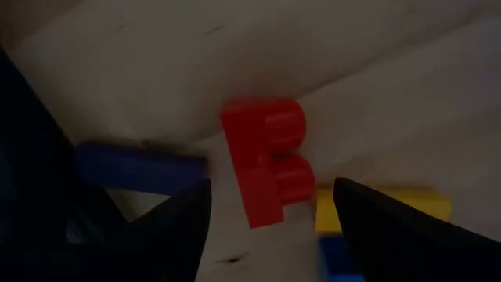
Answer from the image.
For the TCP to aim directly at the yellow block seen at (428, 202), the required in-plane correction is 90 millimetres to the right and 25 millimetres down.
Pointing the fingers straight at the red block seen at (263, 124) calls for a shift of 5 millimetres to the left and 21 millimetres up.
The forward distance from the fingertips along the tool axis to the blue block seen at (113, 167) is 40 millimetres.
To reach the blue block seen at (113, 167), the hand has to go left.
